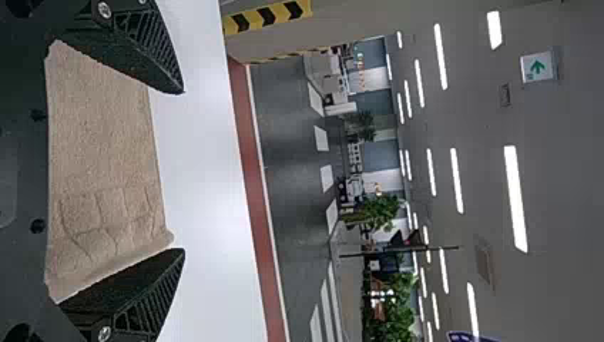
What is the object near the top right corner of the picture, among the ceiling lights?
It is a white sign with a green arrow on it.
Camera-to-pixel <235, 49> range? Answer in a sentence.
From the lens, pixel <235, 49> is about 2.53 m away.
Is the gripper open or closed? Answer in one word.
Open
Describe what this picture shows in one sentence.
A sideways view shows a black gripper with a tan cloth between its fingers beside a white surface, with a large indoor space with plants and rows of ceiling lights in the background.
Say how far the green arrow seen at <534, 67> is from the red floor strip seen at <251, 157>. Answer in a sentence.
The green arrow seen at <534, 67> and the red floor strip seen at <251, 157> are 2.62 m apart.
